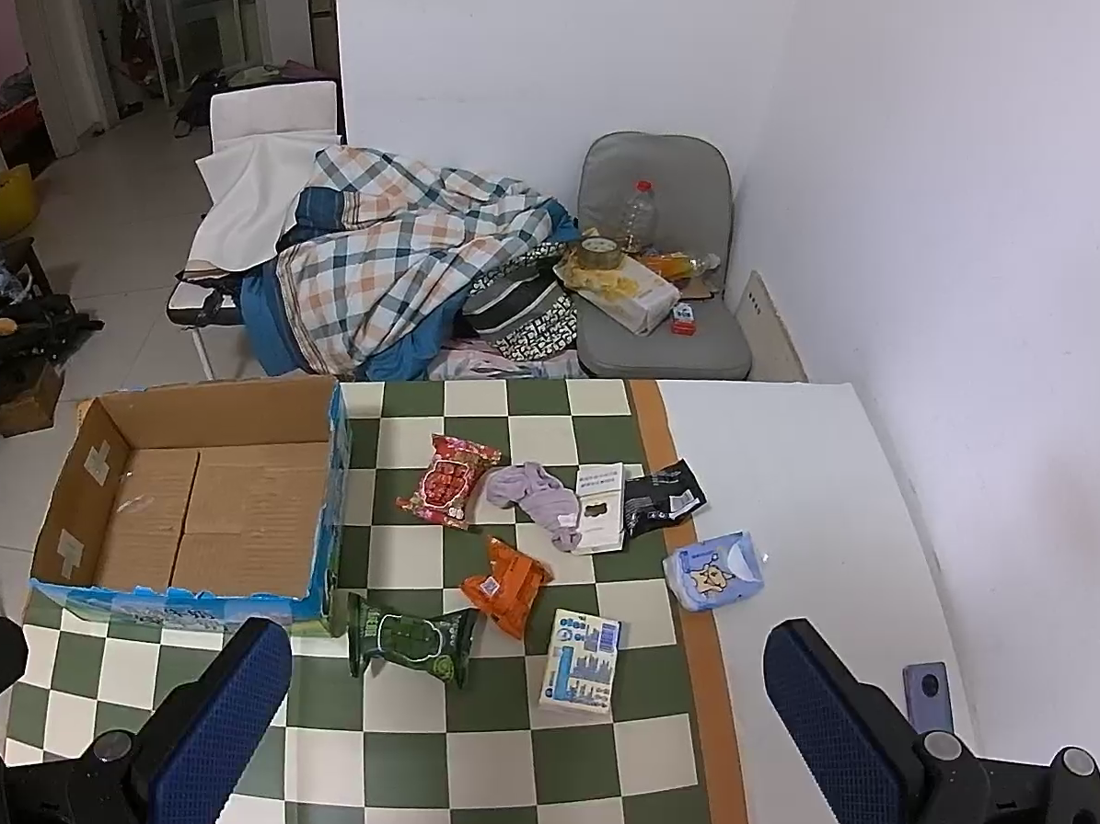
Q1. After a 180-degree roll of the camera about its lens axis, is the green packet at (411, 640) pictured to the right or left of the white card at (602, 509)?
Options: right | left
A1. right

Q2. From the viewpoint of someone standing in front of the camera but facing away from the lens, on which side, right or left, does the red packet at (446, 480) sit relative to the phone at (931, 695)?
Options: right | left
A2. left

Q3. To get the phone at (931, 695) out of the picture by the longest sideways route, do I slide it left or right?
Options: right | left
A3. left

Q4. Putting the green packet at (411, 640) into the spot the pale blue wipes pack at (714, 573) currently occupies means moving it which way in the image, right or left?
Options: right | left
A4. right

